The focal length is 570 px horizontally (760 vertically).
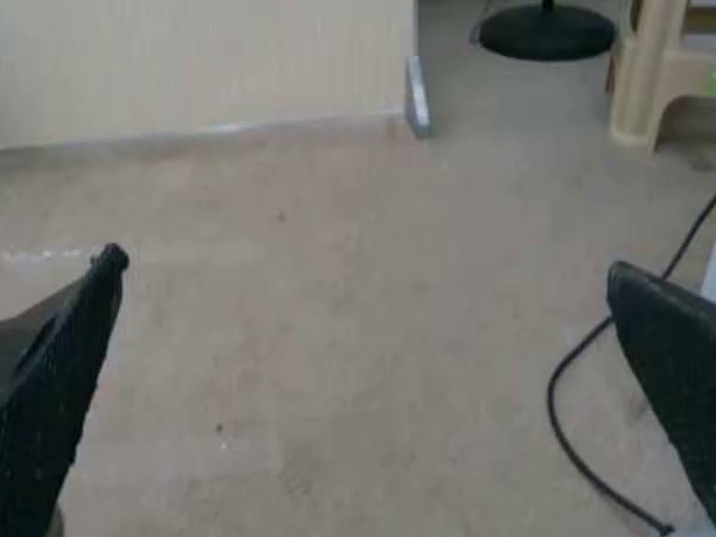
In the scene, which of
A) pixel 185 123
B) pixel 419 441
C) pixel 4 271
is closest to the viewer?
pixel 419 441

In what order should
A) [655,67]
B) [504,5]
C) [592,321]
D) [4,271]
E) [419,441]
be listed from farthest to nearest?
[504,5] > [655,67] > [4,271] > [592,321] > [419,441]

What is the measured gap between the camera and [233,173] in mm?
1203

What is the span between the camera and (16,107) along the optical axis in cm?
131.1

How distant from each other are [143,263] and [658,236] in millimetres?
861

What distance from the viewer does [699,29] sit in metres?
1.329

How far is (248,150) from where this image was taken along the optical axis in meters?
1.277

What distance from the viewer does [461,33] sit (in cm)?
184.2

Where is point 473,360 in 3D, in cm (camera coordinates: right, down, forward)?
(15.2, 9.0, 75.8)

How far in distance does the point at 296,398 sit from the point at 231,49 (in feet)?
2.611

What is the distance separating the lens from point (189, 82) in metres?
1.322

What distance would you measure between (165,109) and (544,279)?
0.916m

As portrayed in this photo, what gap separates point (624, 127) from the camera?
1.207 metres

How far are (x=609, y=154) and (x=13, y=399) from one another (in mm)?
1251

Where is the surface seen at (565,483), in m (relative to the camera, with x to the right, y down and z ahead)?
(0.220, 0.171, 0.613)

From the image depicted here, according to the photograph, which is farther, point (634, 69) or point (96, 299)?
point (634, 69)

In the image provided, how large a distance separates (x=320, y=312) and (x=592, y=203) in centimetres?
52.9

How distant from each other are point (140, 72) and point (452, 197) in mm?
753

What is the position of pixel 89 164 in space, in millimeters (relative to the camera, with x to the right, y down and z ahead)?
(-609, -178, 1270)

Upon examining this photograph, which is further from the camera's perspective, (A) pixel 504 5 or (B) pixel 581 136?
(A) pixel 504 5

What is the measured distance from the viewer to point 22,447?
0.076m

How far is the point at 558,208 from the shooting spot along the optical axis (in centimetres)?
103.5

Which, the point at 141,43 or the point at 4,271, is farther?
the point at 141,43
